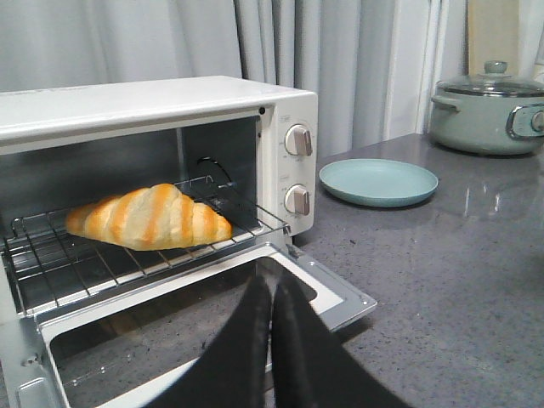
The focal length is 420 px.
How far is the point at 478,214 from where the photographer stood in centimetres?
62.8

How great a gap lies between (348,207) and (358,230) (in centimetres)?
7.8

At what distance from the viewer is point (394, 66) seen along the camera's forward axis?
977 millimetres

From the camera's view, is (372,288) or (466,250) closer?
(372,288)

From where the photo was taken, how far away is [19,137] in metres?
0.309

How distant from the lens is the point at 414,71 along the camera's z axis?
3.366 feet

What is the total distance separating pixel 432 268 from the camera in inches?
19.67

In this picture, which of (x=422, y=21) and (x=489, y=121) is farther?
(x=422, y=21)

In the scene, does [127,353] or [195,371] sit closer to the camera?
[195,371]

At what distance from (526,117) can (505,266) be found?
17.97 inches

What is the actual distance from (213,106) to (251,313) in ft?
1.083

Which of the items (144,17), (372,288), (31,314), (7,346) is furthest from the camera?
(144,17)

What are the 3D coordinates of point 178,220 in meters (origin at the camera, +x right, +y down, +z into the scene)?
(-0.088, 0.031, 0.388)

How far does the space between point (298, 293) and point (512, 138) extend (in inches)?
35.11

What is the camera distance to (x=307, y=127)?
0.470m

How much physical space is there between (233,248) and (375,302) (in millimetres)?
170

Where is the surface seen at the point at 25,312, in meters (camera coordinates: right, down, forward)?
(-0.211, 0.107, 0.362)

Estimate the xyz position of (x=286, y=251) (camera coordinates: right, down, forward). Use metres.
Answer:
(0.016, 0.073, 0.474)

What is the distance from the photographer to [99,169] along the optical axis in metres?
0.573

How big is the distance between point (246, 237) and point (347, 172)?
1.127 feet

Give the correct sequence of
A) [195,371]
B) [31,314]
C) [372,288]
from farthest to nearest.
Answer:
[372,288], [31,314], [195,371]

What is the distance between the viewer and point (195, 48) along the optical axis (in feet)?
2.247

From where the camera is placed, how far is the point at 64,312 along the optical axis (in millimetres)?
374
